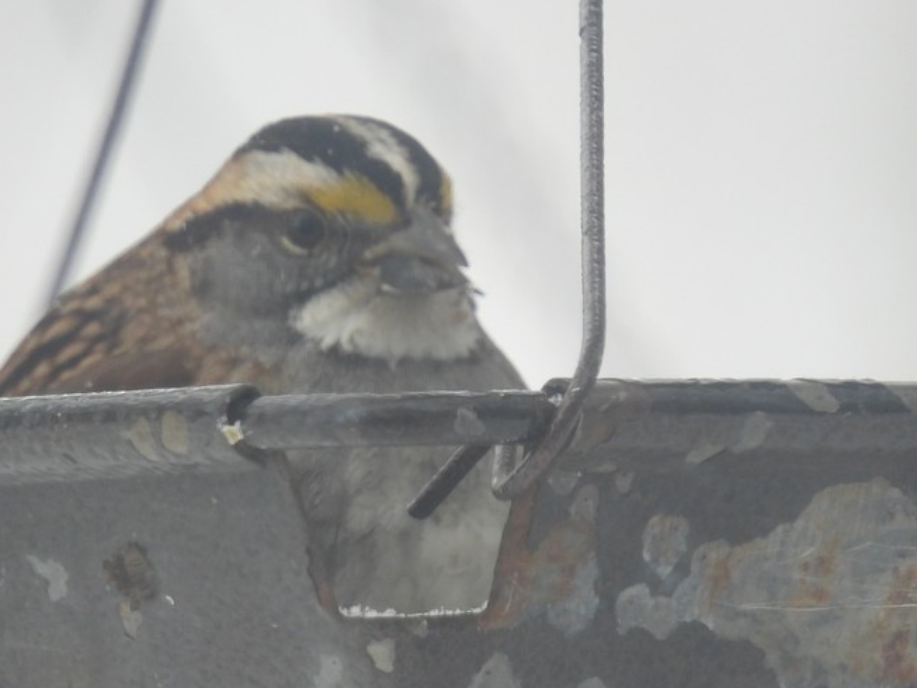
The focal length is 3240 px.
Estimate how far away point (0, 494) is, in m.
0.271
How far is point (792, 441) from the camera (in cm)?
26.1
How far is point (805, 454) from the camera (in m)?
0.263
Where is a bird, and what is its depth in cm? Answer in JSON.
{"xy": [306, 323], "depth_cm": 38.1}
